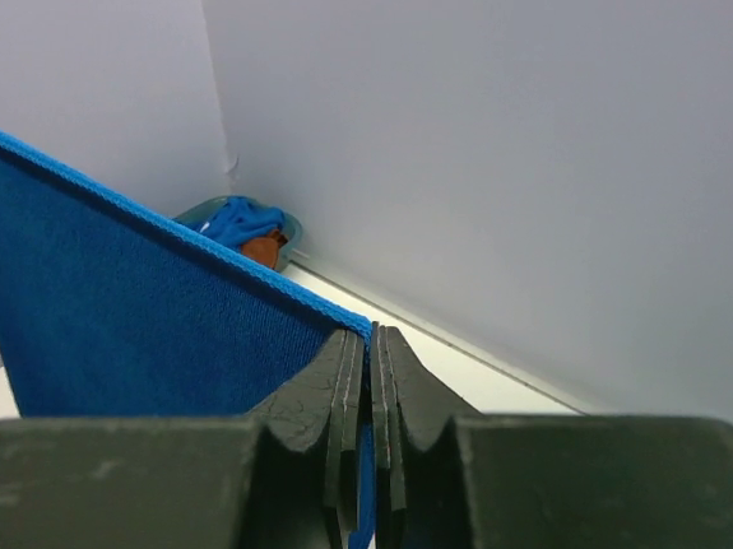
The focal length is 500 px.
(1) Could you check if the point at x=222, y=333 is closer to the camera than 40 centimetres? Return JSON.
Solution: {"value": true}
(2) For the point at x=40, y=125 and the orange-brown cloth at x=264, y=251, whose distance to the camera is larger? Return JSON.
Solution: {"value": "orange-brown cloth at x=264, y=251"}
(3) Going by depth from the camera, is the point at x=26, y=525 the nearer one relative to the point at x=142, y=74? Return JSON.
Solution: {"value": true}
(4) Tell me the distance from the viewpoint to the point at x=348, y=61. (in centimetres) No need to be exact. Return JSON.
Solution: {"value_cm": 75}
(5) how far away is the point at x=436, y=131 from the camera in this shot
(in centimetres) No need to be exact. Return JSON.
Solution: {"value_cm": 73}
(6) From where this photo was taken, how far away is the point at x=547, y=343? (in centimetres) No need to be exact. Return JSON.
Solution: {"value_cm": 81}
